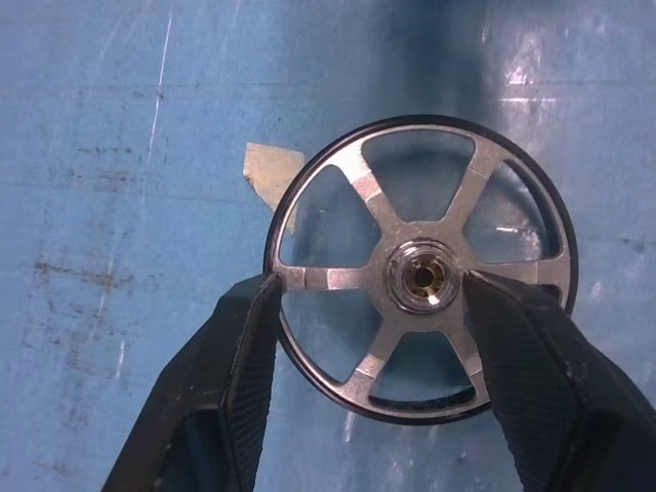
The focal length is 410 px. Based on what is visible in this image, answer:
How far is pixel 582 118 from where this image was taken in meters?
0.129

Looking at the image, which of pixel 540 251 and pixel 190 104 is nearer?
pixel 540 251

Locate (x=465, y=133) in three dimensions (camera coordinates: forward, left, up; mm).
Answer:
(125, -42, 36)

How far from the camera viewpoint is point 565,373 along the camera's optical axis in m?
0.064

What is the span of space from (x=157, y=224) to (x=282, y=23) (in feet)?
0.326

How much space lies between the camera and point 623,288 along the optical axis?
0.403 feet

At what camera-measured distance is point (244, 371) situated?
69 millimetres

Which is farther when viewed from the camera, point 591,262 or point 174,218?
point 174,218

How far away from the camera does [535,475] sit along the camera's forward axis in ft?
0.235

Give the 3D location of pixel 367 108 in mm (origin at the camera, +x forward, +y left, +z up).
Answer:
(148, -14, 52)

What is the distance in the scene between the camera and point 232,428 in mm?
64

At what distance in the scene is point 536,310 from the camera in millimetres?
75

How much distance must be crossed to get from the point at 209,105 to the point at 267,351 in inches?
4.91

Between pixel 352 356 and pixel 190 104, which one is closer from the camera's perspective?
pixel 352 356

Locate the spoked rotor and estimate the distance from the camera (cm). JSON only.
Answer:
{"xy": [420, 272], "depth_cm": 11.3}

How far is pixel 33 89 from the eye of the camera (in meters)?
0.202

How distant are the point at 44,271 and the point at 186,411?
176 millimetres

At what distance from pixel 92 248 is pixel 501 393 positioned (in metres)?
0.179
